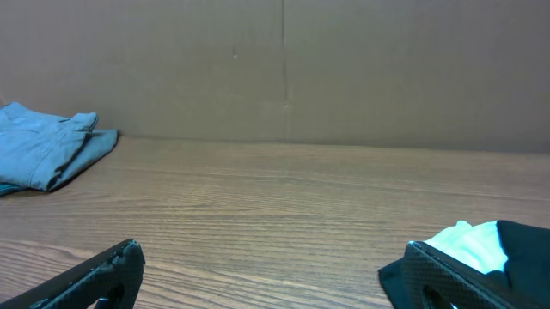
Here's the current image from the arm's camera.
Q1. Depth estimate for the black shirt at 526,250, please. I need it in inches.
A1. The range from the camera to the black shirt at 526,250 is 11.8 inches.

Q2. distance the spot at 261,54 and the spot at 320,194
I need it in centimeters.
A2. The distance separating the spot at 261,54 and the spot at 320,194 is roughly 30.1 centimeters.

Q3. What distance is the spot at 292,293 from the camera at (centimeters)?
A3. The spot at 292,293 sits 29.0 centimeters from the camera.

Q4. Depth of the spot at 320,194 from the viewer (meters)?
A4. From the viewpoint of this photo, the spot at 320,194 is 0.452 meters away.

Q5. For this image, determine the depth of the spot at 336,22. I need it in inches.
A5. The spot at 336,22 appears at a camera distance of 19.8 inches.

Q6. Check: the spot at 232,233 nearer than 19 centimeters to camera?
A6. No

